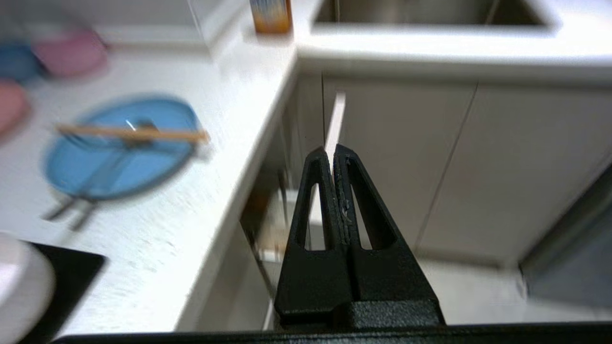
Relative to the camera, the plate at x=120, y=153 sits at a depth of 17.3 inches.
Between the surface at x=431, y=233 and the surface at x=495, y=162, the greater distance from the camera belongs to the surface at x=431, y=233.
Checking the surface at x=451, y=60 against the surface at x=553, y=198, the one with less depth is the surface at x=451, y=60.
